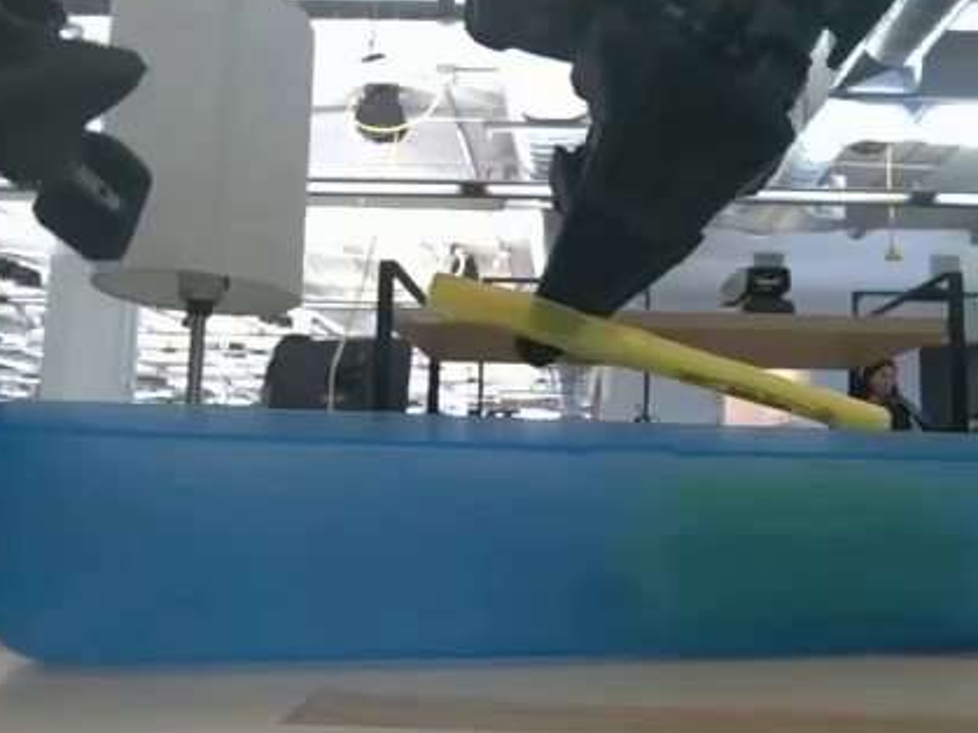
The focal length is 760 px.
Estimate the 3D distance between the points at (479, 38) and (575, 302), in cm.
11.7
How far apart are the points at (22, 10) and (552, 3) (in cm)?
29.7
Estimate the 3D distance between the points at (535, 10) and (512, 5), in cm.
0.8
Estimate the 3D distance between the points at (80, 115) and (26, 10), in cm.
9.8
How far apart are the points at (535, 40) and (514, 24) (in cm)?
1.0
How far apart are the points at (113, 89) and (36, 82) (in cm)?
2.7
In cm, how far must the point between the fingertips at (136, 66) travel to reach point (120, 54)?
0.7
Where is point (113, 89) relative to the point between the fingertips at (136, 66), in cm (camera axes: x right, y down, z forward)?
-1.0, 1.0, 0.1
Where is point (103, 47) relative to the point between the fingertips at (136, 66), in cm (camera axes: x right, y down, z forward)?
-1.2, -0.7, -0.2
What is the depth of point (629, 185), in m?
0.198
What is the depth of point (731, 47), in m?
0.185
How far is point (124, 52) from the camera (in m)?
0.317
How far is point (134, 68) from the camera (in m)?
0.317
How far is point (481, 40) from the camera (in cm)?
25.8
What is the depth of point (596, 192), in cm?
19.7
